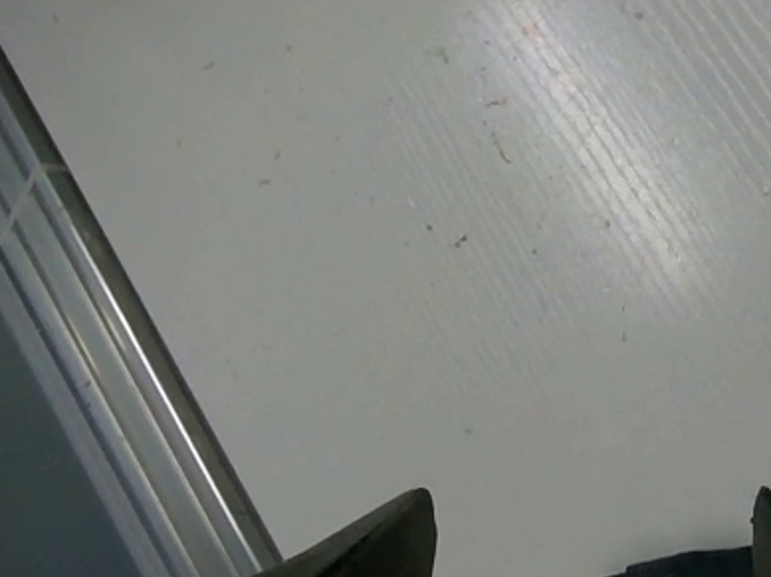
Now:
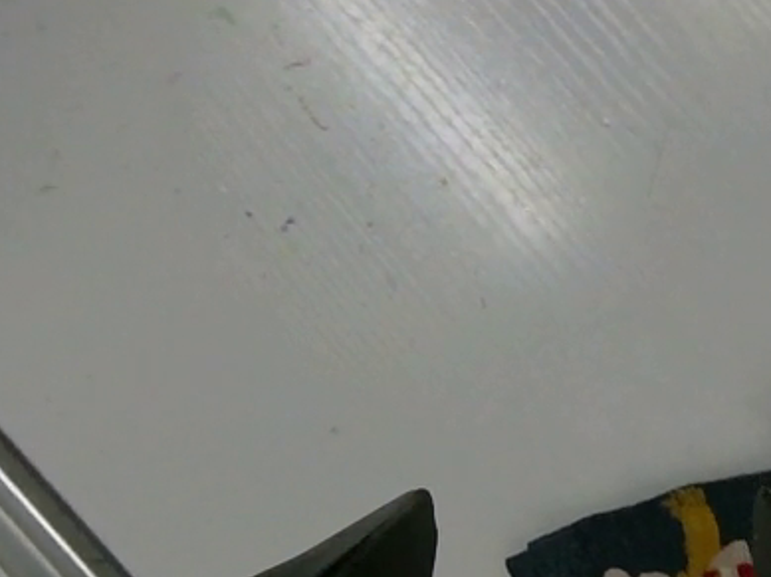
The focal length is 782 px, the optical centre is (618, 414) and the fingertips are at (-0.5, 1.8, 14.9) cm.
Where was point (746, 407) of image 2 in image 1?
out of view
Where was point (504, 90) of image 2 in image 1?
[676, 149]
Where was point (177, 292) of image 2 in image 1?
[355, 287]
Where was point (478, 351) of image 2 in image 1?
[611, 382]
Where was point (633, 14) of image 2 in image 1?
out of view
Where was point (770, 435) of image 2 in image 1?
out of view
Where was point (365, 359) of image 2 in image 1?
[508, 373]
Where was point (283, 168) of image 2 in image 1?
[466, 192]
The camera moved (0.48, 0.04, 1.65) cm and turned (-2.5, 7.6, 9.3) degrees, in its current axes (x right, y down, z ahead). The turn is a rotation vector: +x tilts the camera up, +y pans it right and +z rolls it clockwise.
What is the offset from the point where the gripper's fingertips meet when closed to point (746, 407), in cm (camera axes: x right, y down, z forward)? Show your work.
Same point in image 1: out of view, so can't triangulate
Depth by eye ≈ 24.0 cm
Right of the camera = (x - centre x) × depth / focal length = (746 - 618) × 24.0 / 782 = 3.9 cm
Down from the camera = (y - centre y) × depth / focal length = (407 - 414) × 24.0 / 782 = -0.2 cm
From the fingertips = (right, down, depth) - fingertips = (3.9, -0.2, 24.0) - (-0.5, 1.8, 14.9) = (4.4, -2.0, 9.1) cm
Between the fingers? no
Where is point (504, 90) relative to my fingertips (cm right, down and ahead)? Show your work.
Same point in image 1: (676, 149)
Lens distortion: small
Without the rotation = (676, 149) rotated by (2.5, -7.6, -9.3) degrees = (525, 112)
Parallax in y = 112 - 90 = 22 px
Pixels from centre = 112 - 414 = -302 px
Depth = (focal length × move down - pixels from centre × move ahead) / parallax = (782 × 0.04 - (-302) × 1.65) / 22 = (31.28 - (-498.3)) / 22 = 529.58 / 22 = 24.1 cm
Right of the camera = (x - centre x) × depth / focal length = (504 - 618) × 24.1 / 782 = -3.5 cm
Down from the camera = (y - centre y) × depth / focal length = (90 - 414) × 24.1 / 782 = -10.0 cm
From the fingertips = (right, down, depth) - fingertips = (-3.5, -10.0, 24.1) - (-0.5, 1.8, 14.9) = (-3.0, -11.8, 9.2) cm
Between the fingers? no
